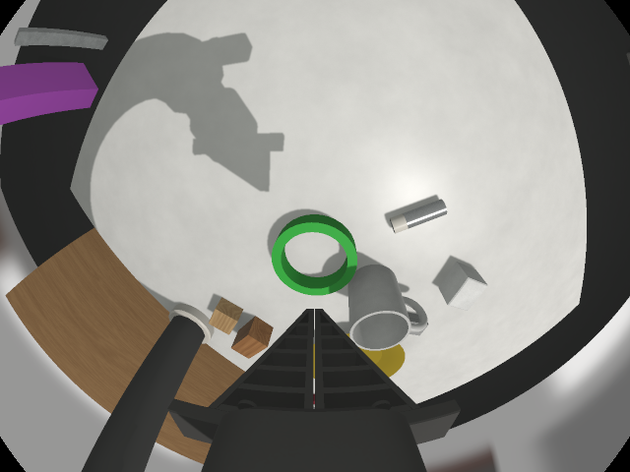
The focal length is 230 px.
In this image, the depth of the mug near (378, 298) is roughly 22.6 cm.
The vector from the mug near (378, 298) to the battery near (418, 215) has a length of 9.8 cm.
The spot at (167, 115) and the block near (225, 316) sit about 28.6 cm from each other.
The depth of the spot at (461, 375) exceeds that of the battery near (418, 215) by 16.8 cm.
Looking at the spot at (167, 115) and the block near (225, 316), what sits nearer the lens is the spot at (167, 115).
The z-distance from the camera to the spot at (331, 45) is 17.8 cm.
The camera is separated from the spot at (399, 217) by 24.0 cm.
The distance of the spot at (152, 136) from the spot at (73, 312) is about 53.0 cm.
